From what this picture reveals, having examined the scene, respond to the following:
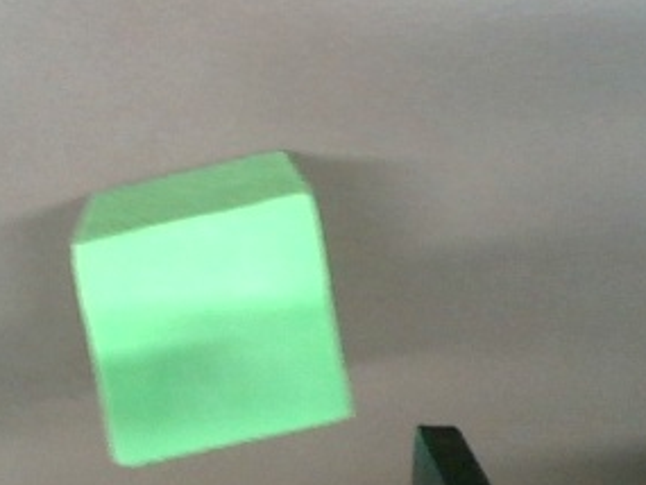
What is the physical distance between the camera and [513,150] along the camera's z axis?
0.277 m

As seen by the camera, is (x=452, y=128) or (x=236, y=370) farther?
(x=452, y=128)

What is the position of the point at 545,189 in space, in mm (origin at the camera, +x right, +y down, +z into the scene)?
(68, -17, 282)

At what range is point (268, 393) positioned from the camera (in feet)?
0.730

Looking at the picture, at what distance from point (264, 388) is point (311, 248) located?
1.46 inches

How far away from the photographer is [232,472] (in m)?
0.292

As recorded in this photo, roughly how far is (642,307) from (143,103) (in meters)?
0.170

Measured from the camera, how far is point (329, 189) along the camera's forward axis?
27.2 cm

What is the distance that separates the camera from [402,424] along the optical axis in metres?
0.296

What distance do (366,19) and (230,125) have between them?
0.052 meters

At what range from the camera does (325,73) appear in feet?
0.862

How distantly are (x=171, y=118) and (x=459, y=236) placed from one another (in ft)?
0.317

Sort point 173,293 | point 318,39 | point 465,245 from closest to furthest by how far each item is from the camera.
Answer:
point 173,293
point 318,39
point 465,245

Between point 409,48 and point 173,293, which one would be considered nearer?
point 173,293

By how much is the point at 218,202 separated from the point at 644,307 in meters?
0.152

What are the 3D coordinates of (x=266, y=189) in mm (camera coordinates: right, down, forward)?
(-15, -14, 225)

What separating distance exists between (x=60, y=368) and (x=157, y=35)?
0.357ft

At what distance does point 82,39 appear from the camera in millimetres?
249

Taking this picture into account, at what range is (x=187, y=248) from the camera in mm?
210

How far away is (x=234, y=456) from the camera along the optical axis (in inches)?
11.45

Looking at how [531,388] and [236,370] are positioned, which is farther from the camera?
[531,388]

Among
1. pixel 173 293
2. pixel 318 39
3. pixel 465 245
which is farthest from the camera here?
pixel 465 245

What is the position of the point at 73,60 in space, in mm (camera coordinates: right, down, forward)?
(-74, -54, 250)
